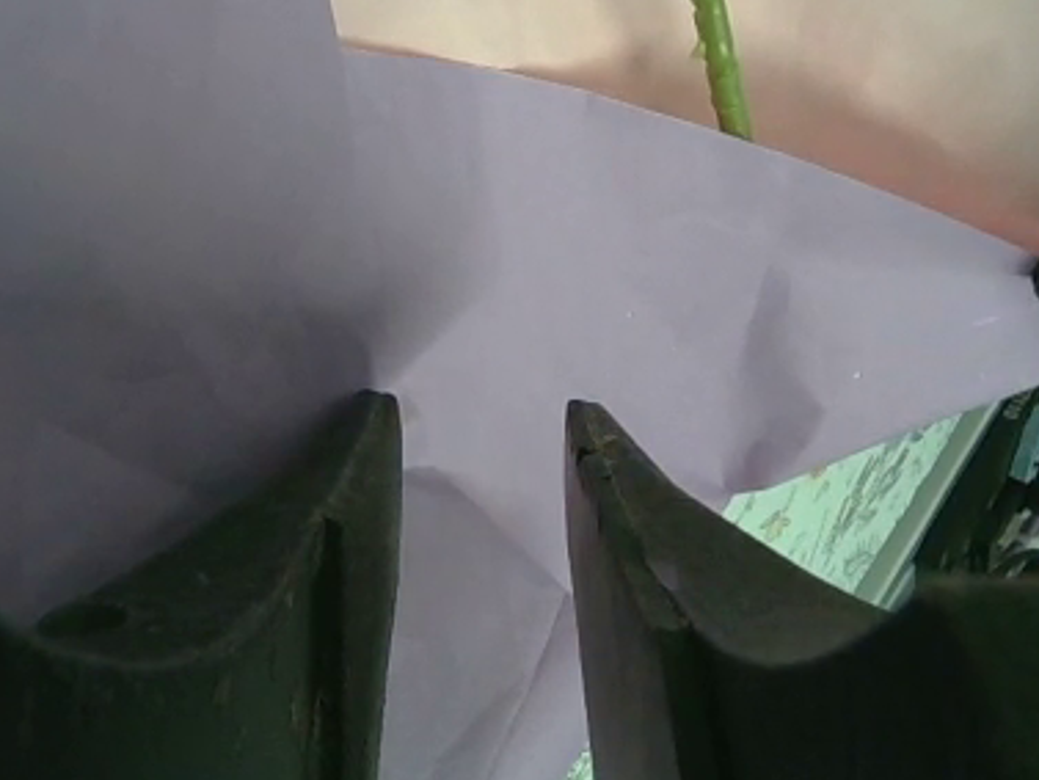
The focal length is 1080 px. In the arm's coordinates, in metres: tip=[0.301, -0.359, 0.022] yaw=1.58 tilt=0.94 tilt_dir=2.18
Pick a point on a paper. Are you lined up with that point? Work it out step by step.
Paper: pixel (12, 197)
Where the gripper would land, going straight down: (426, 393)
Offset right in the picture ~ -0.057 m
Offset up in the picture ~ 0.045 m
Picture right, in the arm's axes = (cos(yaw), sin(yaw)) = (cos(1.58), sin(1.58)) = (-0.009, 1.000)
Picture up, in the arm's axes = (-sin(yaw), cos(yaw)) = (-1.000, -0.009)
Move = offset right * picture right + offset up * picture up = -0.057 * (-0.009, 1.000) + 0.045 * (-1.000, -0.009) = (-0.044, -0.057) m
Target = tip + move = (0.301, -0.359) + (-0.044, -0.057) = (0.257, -0.416) m
Length of the move = sqrt((-0.044)**2 + (-0.057)**2) = 0.072 m
Lined up (within 0.02 m)? 0.072 >= 0.02, so no
